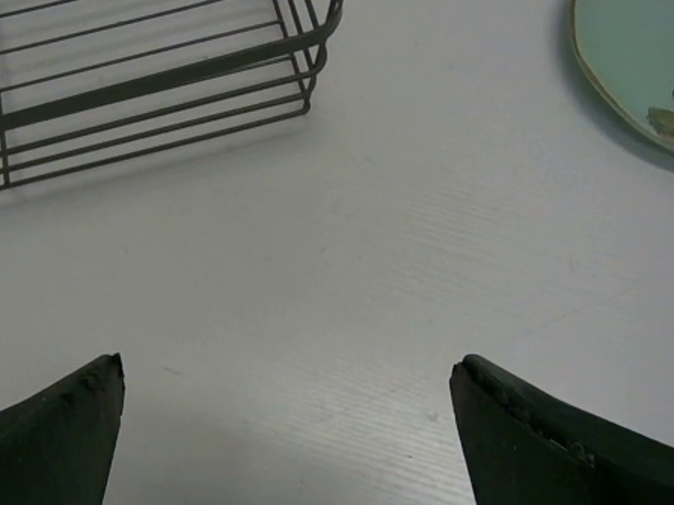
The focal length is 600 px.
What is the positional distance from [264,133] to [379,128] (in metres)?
0.07

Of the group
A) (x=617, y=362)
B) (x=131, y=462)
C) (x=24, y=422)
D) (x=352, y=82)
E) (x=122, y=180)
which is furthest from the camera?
(x=352, y=82)

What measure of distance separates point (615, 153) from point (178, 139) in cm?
27.6

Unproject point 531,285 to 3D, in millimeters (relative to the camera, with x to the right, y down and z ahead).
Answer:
(113, 20, 353)

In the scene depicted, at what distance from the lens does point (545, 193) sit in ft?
1.22

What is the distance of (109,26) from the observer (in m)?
0.40

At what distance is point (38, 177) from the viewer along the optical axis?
1.189 feet

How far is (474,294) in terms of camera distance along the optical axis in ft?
1.15

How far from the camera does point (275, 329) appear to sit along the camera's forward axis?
13.37 inches

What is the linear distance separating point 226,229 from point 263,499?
15.7cm

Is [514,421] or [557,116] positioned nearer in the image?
[514,421]

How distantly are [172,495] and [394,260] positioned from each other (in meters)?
0.18

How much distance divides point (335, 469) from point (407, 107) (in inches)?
8.97

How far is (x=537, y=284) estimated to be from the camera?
0.35 meters

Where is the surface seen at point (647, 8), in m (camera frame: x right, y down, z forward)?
(0.207, -0.163, 0.415)

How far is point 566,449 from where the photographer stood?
0.09m

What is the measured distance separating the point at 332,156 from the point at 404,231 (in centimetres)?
6.7

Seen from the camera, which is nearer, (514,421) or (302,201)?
(514,421)

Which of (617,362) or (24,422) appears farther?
(617,362)

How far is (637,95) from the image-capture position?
390 mm

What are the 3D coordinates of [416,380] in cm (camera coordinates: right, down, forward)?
(4.4, 7.2, 33.2)

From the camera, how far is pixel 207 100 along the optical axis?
38.5 cm

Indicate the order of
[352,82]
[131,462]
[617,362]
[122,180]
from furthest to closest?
[352,82]
[122,180]
[617,362]
[131,462]
